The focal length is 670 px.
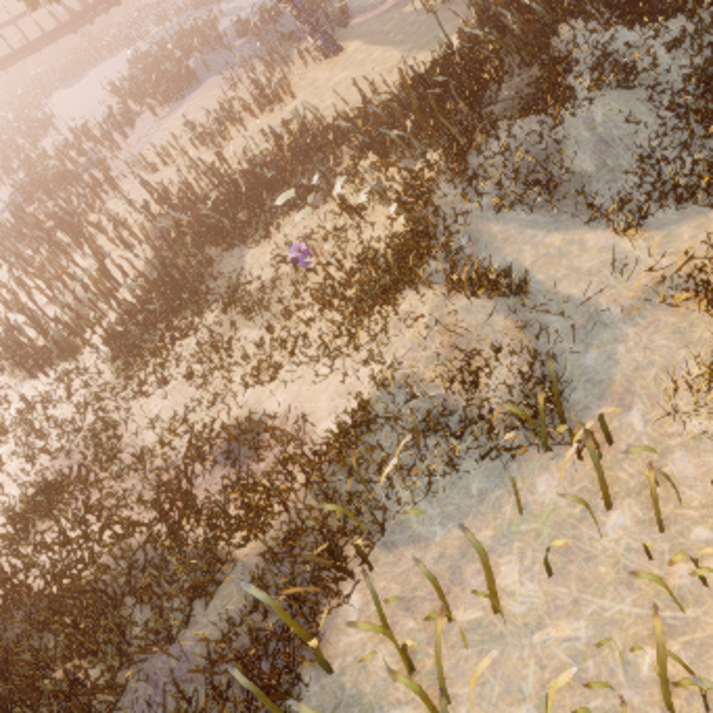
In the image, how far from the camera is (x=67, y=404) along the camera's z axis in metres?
14.4

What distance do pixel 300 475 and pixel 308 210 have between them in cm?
530

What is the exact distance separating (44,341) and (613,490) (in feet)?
47.5

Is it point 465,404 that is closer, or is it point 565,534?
point 565,534

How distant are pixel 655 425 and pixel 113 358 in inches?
432

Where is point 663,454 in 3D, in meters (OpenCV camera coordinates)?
(3.58, 1.08, 7.84)

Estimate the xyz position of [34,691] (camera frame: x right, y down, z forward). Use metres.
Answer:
(-3.97, 4.04, 9.53)

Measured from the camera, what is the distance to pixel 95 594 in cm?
962

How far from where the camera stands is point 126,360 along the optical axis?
14.5m

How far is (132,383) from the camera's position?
14.0m

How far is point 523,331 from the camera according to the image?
953cm

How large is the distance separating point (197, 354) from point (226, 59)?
21.9m

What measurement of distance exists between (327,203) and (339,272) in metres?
3.05

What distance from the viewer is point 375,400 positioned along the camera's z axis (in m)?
9.75

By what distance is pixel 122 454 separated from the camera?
489 inches

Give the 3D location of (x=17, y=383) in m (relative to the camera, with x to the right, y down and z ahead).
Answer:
(-7.85, 0.46, 16.53)

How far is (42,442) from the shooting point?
14.1m

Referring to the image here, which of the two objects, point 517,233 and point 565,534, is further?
point 517,233

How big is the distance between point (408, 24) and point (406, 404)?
1700 centimetres

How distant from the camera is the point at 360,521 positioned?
28.1 ft

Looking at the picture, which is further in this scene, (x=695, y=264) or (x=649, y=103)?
(x=649, y=103)

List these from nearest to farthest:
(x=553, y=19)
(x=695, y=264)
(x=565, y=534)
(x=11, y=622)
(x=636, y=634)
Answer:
1. (x=636, y=634)
2. (x=565, y=534)
3. (x=695, y=264)
4. (x=11, y=622)
5. (x=553, y=19)

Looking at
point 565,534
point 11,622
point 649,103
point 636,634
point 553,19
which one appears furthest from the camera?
point 553,19
